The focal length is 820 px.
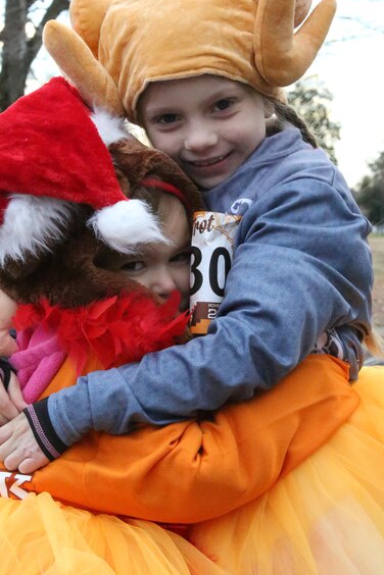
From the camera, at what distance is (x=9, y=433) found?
1749 mm

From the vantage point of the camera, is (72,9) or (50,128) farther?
(72,9)

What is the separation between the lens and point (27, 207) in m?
1.71

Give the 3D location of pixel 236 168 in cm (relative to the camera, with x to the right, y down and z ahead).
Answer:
(11, -30, 203)

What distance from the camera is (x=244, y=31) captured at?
6.28 feet

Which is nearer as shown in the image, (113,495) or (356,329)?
(113,495)

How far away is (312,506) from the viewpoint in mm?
1741

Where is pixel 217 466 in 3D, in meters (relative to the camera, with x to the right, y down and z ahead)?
(0.05, 0.36, 1.65)

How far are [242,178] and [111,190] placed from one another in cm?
39

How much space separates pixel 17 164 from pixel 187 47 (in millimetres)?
497

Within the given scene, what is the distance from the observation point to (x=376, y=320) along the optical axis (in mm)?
10752

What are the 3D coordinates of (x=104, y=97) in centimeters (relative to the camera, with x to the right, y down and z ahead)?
(-22, -48, 204)

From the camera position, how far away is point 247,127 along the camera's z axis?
77.6 inches

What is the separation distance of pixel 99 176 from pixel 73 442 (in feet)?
1.85

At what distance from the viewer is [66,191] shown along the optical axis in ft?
5.63

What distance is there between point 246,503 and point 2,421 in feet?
1.82

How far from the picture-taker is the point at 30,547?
5.33 ft

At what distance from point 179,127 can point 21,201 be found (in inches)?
18.9

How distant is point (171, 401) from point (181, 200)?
539mm

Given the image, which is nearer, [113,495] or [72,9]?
[113,495]

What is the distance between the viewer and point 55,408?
5.56ft
